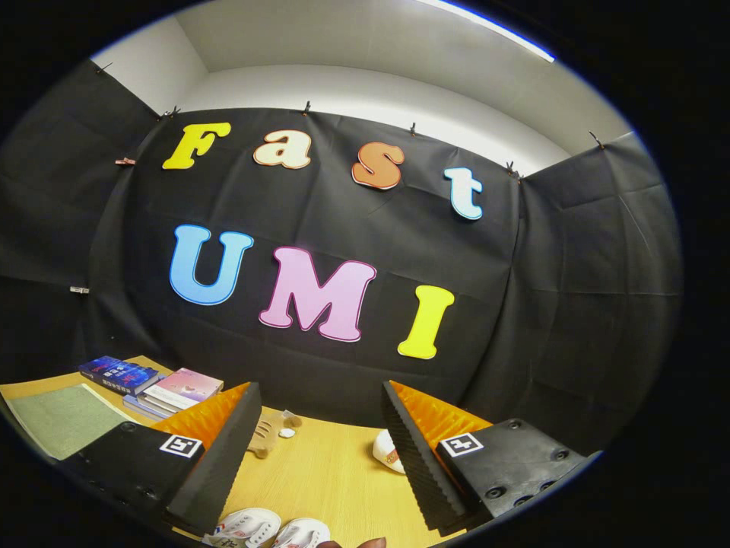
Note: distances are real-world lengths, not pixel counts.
(1) I want to know how far point [228, 358] is from point [341, 227].
Solution: 66.8 centimeters.
(2) Distance of point [152, 157] relative to point [325, 370]?
Solution: 135.5 centimeters.
(3) Quick one: depth of point [341, 227]?
Solution: 84.9 centimeters.
(4) Give an estimate of the distance between point [474, 325] and point [280, 100].
Solution: 151.0 centimeters.
